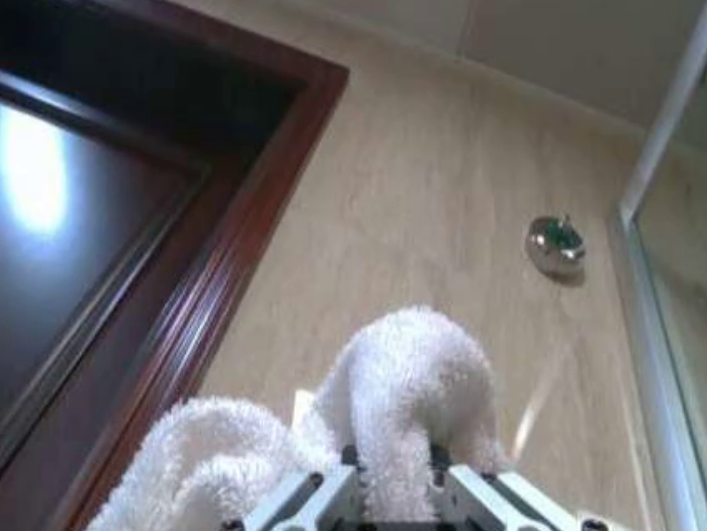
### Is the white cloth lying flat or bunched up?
The white cloth is bunched up.

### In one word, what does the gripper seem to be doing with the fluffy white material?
Holding

### Using depth, how far is point (401,165) from the small round chrome fitting at (554,243), in inches? A rough figure will do.
Around 11 inches.

### camera to the small round chrome fitting at (554,243) distance pls
In inches, please. A rough figure will do.
About 33 inches from the camera.

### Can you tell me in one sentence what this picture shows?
A gripper at the bottom of the view holds a fluffy white cloth in front of a beige wall, with a dark reddish-brown wooden frame on the left, a shiny round fitting on the wall and a metal-edged glass panel on the right.

### what depth is point (34,315) at
In inches, please. A rough figure will do.
28 inches, roughly.

